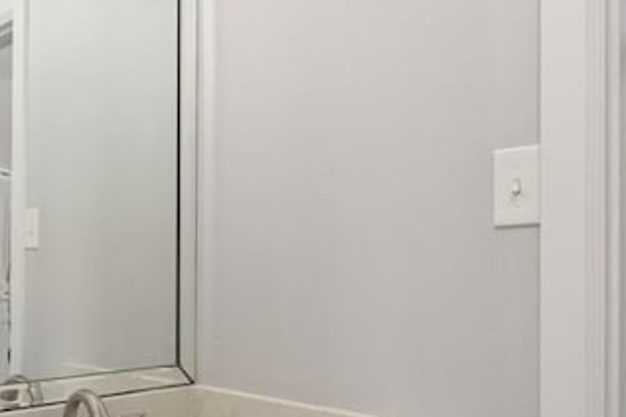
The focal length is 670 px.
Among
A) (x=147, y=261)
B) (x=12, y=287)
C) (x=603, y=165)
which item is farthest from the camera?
(x=147, y=261)

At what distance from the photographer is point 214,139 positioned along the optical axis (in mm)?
1548

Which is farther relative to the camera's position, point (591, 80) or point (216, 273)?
point (216, 273)

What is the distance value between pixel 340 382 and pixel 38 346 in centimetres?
60

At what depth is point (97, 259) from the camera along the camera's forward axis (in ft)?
4.68

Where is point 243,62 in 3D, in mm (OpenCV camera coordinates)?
(-154, -312, 1494)

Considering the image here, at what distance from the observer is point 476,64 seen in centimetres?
114

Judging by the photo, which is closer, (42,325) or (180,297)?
(42,325)

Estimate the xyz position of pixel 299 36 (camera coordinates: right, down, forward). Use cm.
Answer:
(-3, -34, 139)

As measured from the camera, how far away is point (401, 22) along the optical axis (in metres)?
1.23

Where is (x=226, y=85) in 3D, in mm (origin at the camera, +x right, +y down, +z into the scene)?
(-198, -270, 1532)

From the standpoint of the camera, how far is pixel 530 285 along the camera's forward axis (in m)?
1.04

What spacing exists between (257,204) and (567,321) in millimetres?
682

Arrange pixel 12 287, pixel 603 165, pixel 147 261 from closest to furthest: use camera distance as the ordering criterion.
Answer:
pixel 603 165 < pixel 12 287 < pixel 147 261

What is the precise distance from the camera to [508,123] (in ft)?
3.59

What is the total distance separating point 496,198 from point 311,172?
39cm

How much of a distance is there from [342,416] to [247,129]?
2.10 ft

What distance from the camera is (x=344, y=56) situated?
1310 millimetres

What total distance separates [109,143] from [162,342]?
1.50ft

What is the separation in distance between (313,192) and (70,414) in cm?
62

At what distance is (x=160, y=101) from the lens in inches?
61.6

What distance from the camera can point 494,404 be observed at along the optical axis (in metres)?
1.05

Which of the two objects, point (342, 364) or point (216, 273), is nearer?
point (342, 364)
